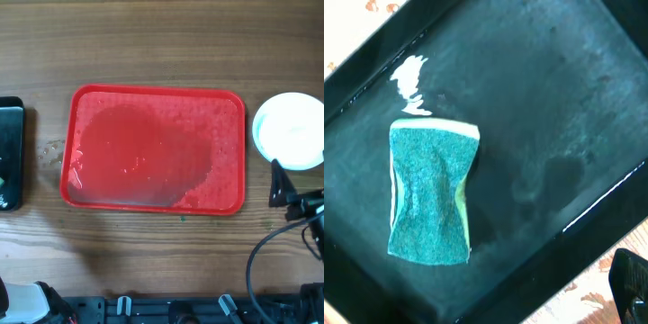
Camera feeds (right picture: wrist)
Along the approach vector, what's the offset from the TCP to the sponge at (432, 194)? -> About 7.9 cm along the axis.
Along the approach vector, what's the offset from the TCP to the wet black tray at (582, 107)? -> About 13.2 cm along the axis.
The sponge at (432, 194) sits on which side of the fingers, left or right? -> Looks like left.
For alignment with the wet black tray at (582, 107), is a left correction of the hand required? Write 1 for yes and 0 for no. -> 0
